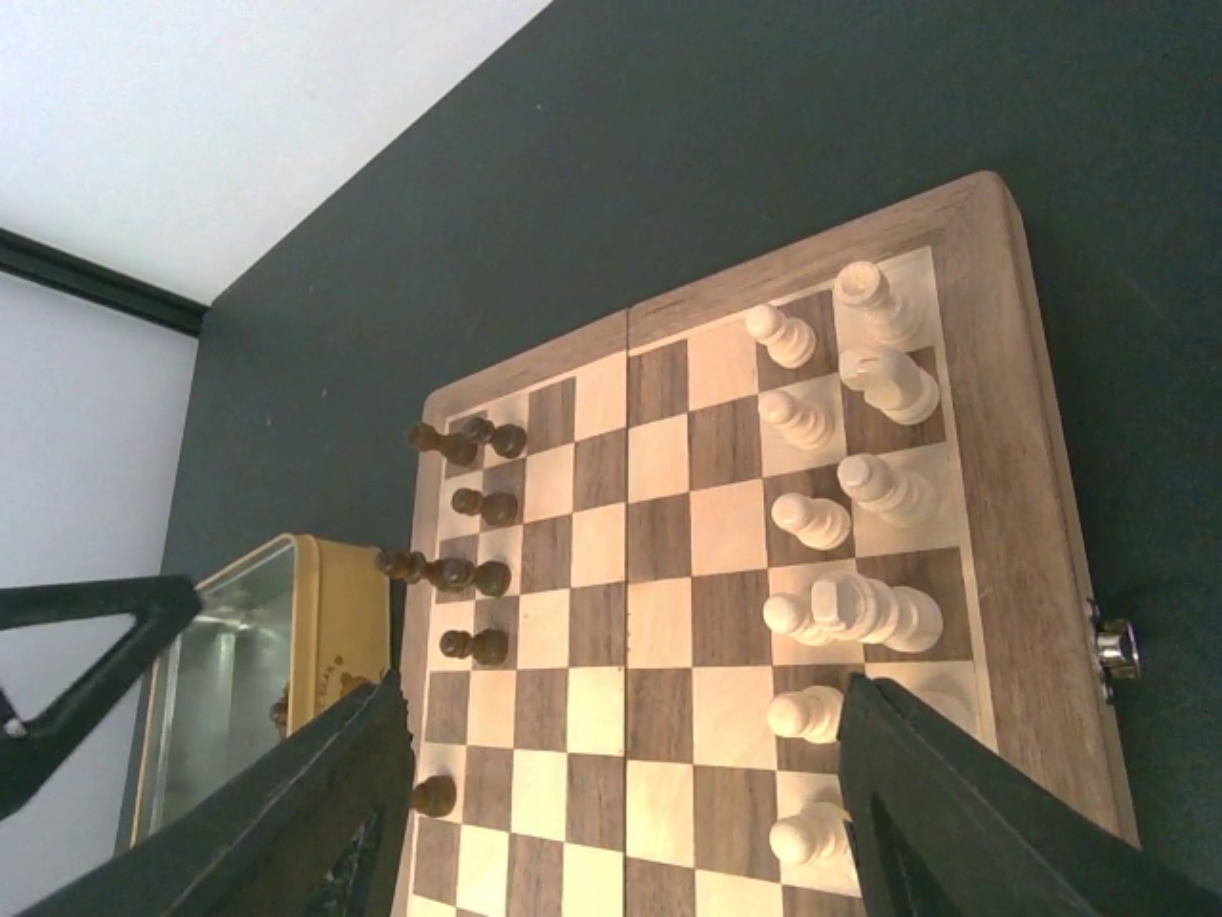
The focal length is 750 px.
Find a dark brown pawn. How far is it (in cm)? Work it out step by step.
Location: (455, 447)
Opposite edges: (406, 432), (475, 455)
Size in the image = √((475 - 406)² + (455 - 432)²) = 73 px
Physical size ≈ 3.4 cm
Distance from the camera = focal length · physical size / size in the image = 750 · 3.4 / 73 = 34.9 cm
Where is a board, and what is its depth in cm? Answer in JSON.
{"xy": [621, 772], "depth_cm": 25.9}
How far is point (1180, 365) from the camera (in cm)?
20.1
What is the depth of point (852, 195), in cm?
28.3
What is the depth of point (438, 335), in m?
0.456
